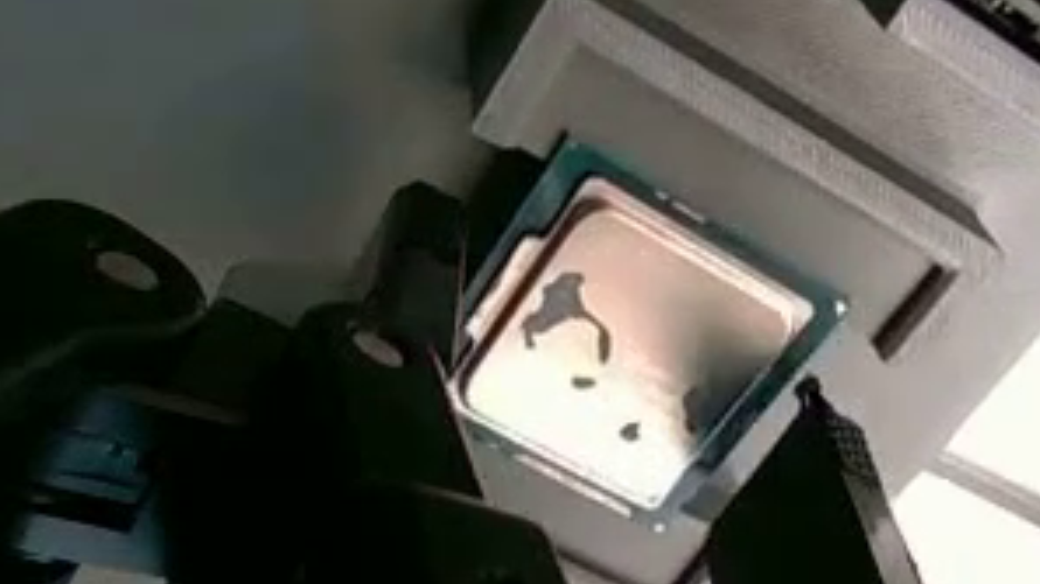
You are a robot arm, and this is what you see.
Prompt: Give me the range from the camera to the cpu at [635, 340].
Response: 15 centimeters

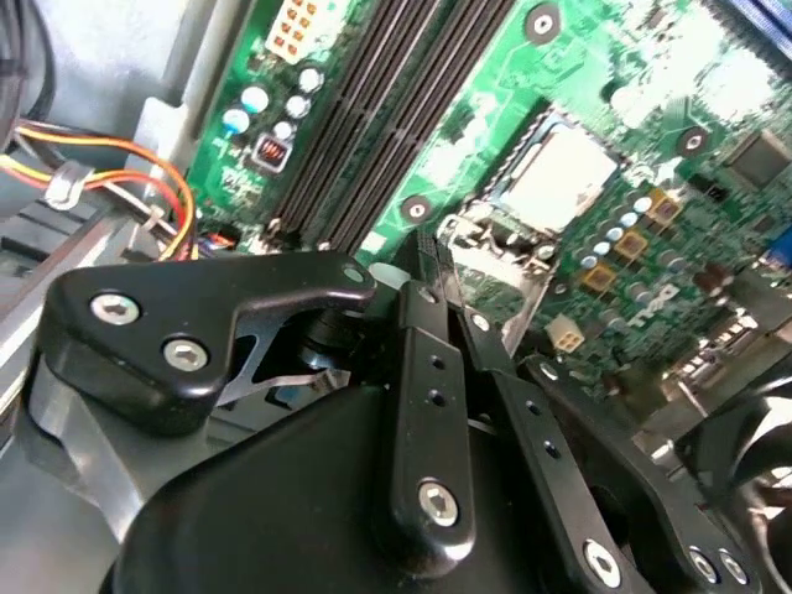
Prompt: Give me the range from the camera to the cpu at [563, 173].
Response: 18 centimeters

